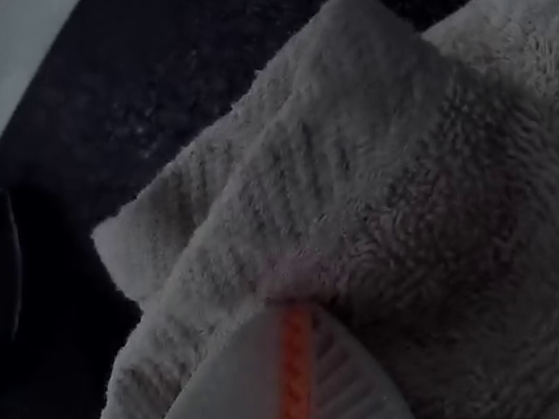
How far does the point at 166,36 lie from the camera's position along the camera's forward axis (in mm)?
255

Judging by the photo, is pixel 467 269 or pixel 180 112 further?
pixel 180 112

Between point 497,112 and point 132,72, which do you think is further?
point 132,72

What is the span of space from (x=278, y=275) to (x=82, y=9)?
0.252 m

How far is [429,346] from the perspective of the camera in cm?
11.9

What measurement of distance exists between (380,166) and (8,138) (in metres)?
0.301

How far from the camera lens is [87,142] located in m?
0.283

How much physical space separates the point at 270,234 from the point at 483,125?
0.129 feet

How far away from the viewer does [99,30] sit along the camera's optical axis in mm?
304

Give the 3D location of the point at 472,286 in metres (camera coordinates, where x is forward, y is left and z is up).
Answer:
(0.114, -0.031, -0.013)

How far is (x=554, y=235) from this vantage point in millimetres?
104

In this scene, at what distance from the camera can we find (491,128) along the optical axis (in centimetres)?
10.8

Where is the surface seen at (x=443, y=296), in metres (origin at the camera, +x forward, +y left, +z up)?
(0.116, -0.027, -0.014)

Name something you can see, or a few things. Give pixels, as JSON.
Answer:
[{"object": "towel", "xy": [417, 198]}]

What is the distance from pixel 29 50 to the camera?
0.396 meters

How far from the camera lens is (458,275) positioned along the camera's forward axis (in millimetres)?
114
